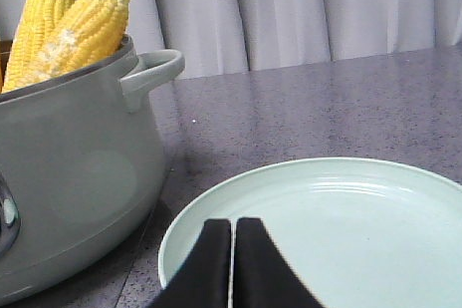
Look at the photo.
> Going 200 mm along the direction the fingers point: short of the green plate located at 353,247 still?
no
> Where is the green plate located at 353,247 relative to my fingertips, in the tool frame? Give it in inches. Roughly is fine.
3 in to the right, then 4 in down, then 6 in forward
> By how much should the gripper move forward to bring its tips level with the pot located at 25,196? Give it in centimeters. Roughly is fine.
about 14 cm
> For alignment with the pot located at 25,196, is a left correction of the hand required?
yes
